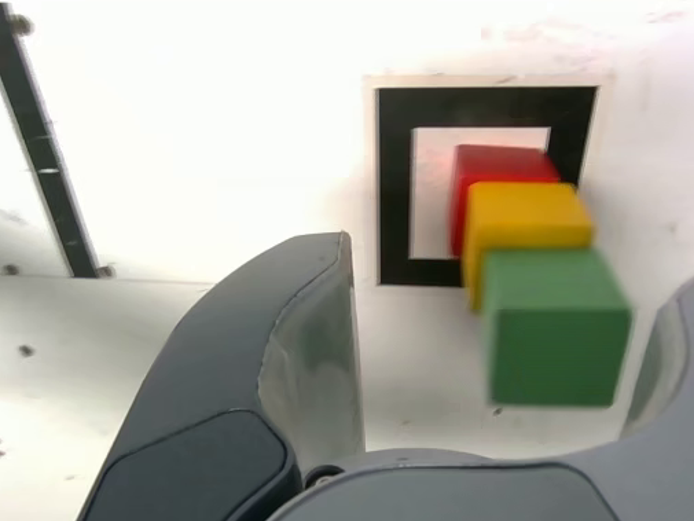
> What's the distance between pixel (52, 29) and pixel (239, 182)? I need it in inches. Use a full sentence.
Taking depth into account, pixel (52, 29) and pixel (239, 182) are 4.4 inches apart.
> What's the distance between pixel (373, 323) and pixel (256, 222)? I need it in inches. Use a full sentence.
Taking depth into account, pixel (373, 323) and pixel (256, 222) are 3.5 inches apart.
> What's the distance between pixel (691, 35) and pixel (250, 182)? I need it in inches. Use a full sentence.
Taking depth into account, pixel (691, 35) and pixel (250, 182) are 8.1 inches apart.
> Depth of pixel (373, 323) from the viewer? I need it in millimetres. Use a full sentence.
Along the camera's viewing axis, pixel (373, 323) is 315 millimetres out.
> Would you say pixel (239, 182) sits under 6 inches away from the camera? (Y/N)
N.
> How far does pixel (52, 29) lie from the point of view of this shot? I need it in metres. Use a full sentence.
Relative to the camera, pixel (52, 29) sits at a depth of 0.256 metres.
